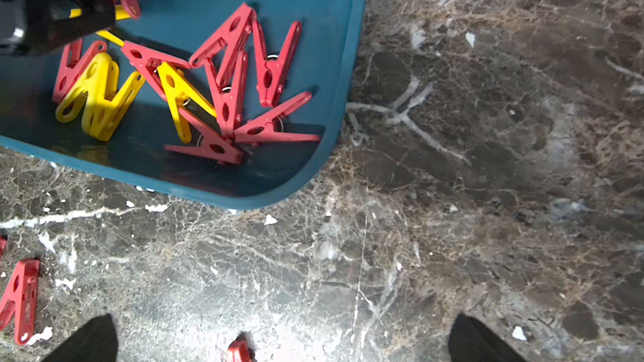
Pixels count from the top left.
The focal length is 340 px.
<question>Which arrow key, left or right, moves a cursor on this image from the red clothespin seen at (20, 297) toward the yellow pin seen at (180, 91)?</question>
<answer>right</answer>
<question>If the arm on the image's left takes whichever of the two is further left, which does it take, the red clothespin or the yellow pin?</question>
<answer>the red clothespin</answer>
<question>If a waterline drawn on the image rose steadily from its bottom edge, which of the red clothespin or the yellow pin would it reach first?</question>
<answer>the red clothespin</answer>
